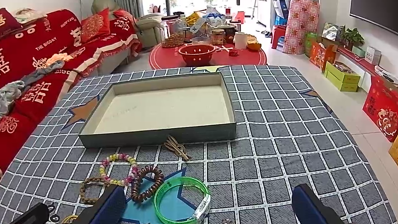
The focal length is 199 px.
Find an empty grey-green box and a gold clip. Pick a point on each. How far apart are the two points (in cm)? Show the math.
Empty grey-green box: pixel (161, 137), depth ≈ 32.4 cm
Gold clip: pixel (176, 148), depth ≈ 31.3 cm
Offset across the image ≈ 3.1 cm
Depth offset = 32.4 - 31.3 = 1.1 cm
Distance = √(offset across the image² + depth offset²) = √(3.1² + 1.1²) = 3.3 cm
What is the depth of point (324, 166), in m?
0.28
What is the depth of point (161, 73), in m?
0.58
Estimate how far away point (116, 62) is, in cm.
182.0
